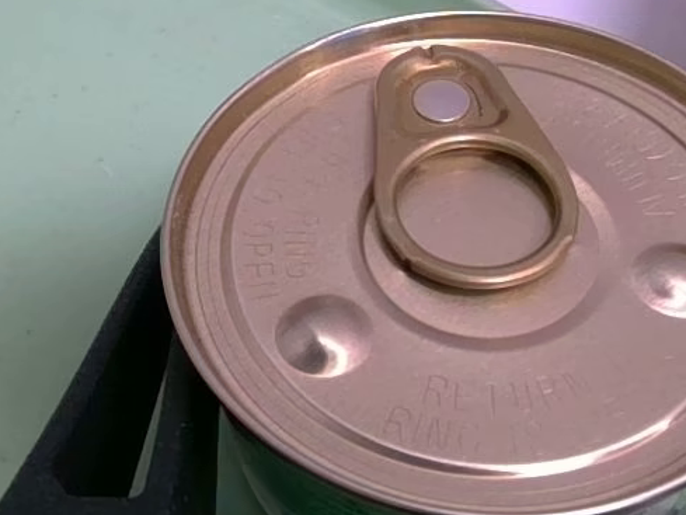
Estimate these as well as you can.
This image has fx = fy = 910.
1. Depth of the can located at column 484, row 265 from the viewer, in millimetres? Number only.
93
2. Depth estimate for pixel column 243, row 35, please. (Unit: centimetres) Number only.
16.8
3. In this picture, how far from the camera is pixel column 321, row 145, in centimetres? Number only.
10.4
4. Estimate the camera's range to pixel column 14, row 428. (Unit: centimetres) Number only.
11.9
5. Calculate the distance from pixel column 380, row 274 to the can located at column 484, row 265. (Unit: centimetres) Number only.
1.1
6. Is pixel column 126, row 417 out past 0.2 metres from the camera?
Nope.
